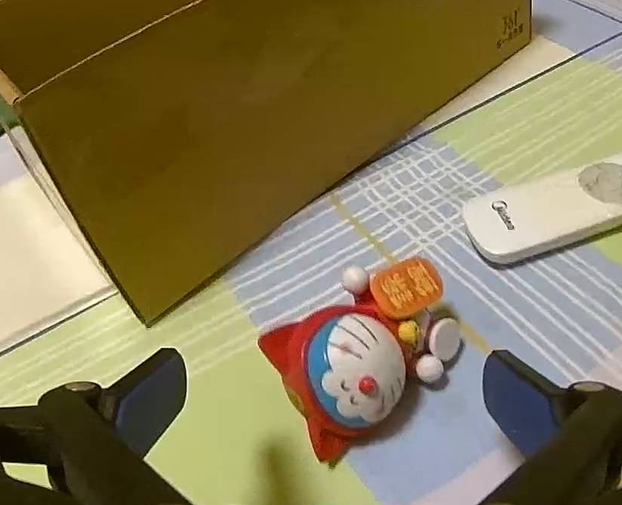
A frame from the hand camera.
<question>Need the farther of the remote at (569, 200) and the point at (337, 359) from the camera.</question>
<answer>The remote at (569, 200).</answer>
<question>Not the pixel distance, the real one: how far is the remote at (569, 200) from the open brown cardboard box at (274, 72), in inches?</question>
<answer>5.9in</answer>
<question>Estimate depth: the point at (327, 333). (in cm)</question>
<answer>Roughly 18.6cm from the viewpoint.</answer>
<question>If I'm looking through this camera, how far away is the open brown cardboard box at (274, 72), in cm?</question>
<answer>Looks like 24.3cm.</answer>
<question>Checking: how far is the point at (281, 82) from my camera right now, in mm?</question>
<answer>249mm.</answer>
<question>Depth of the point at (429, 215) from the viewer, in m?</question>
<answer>The point at (429, 215) sits about 0.282m away.</answer>
